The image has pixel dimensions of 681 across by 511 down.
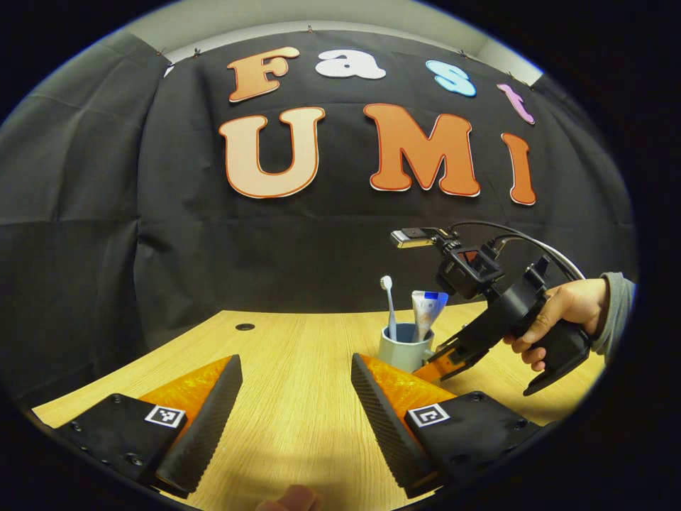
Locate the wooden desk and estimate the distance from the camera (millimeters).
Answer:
(295, 369), 388 millimeters

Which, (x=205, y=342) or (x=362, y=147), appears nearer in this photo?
(x=205, y=342)

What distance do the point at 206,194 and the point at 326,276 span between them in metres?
0.462

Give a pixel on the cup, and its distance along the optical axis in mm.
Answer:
[405, 348], 318 mm

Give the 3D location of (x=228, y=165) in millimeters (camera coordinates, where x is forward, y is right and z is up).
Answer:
(568, -318, 311)

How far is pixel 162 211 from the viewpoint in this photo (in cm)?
49.3

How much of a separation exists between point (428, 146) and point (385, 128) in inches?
5.82

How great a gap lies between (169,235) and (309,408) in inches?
24.21

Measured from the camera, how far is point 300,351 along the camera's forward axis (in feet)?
1.511

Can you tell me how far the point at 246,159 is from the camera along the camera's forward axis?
0.571 meters

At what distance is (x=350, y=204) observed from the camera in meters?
0.622

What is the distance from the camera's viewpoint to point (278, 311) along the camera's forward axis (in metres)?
0.670

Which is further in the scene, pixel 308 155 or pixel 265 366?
pixel 308 155

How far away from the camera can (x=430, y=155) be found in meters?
0.606

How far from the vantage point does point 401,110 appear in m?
0.572

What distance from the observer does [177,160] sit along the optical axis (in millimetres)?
507

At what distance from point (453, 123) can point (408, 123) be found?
0.608ft

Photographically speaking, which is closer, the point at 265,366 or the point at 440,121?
the point at 265,366

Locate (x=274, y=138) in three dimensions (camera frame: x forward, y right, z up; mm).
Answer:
(570, -175, 398)
